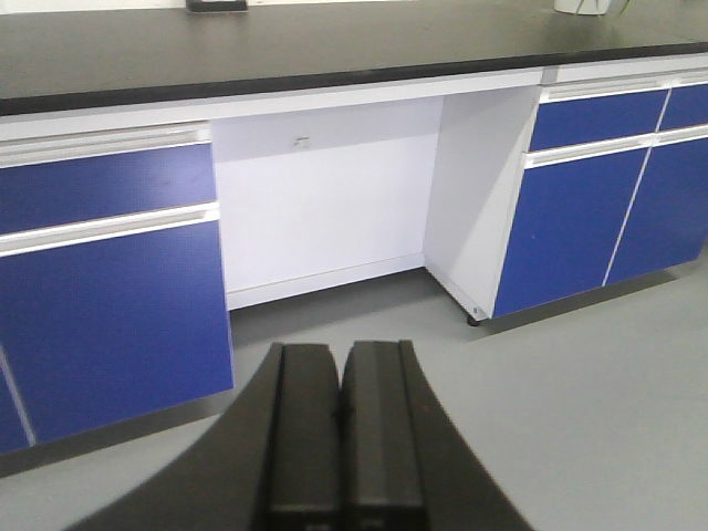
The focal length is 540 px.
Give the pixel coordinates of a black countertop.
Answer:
(331, 45)

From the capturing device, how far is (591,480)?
1.11 m

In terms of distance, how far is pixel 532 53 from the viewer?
105.6cm

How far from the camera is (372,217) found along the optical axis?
158.2 cm

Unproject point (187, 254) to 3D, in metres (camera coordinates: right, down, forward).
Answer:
(-0.278, 0.025, 0.995)

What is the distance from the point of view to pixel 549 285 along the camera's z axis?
1.48 meters

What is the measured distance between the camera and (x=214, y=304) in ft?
3.50

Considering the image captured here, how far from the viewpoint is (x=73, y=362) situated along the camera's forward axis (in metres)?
1.00

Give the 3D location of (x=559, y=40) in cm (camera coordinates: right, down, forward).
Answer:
(46.8, -43.0, 117.7)

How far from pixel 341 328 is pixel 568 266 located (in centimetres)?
63.5

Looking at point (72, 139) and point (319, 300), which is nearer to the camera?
point (72, 139)

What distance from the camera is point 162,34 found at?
112.8cm

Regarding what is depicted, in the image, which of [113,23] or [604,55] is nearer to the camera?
[604,55]

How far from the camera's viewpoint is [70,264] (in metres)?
0.92

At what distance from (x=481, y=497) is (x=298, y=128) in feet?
4.33

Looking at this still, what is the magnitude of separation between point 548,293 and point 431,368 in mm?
391

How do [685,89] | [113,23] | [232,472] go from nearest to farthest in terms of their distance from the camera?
[232,472] → [113,23] → [685,89]

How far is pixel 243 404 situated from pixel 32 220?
0.90 metres
